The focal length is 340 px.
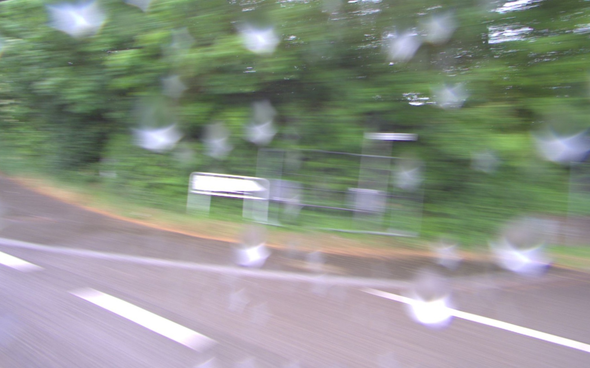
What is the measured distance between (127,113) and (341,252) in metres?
6.82

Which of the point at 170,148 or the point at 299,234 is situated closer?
the point at 299,234

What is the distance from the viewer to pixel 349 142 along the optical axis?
7472 millimetres

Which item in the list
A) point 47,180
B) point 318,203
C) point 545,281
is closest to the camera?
point 545,281

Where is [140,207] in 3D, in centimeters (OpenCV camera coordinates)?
(-401, 58, 892)

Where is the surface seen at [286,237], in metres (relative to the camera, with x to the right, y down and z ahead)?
(-0.18, 1.16, 7.60)

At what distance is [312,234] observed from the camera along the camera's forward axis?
7.87 meters

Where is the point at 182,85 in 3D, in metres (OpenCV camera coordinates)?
(-2.86, -2.42, 8.82)

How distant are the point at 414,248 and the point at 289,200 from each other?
10.5 ft

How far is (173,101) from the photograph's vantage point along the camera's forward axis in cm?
870

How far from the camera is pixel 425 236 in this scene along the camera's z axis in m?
8.28

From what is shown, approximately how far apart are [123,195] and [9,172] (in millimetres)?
5817

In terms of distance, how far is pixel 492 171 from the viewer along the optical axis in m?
8.63

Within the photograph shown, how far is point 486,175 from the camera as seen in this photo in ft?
27.6

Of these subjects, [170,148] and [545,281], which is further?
[170,148]

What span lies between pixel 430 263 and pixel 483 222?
260 centimetres

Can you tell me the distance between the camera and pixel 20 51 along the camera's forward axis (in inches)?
422

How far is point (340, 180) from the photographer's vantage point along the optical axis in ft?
27.7

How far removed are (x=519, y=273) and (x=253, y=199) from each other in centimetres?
592

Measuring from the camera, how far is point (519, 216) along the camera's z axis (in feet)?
29.4

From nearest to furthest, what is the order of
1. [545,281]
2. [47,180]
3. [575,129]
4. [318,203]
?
[545,281]
[318,203]
[575,129]
[47,180]

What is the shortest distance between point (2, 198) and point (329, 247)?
8.39 m

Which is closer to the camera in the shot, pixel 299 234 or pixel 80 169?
pixel 299 234
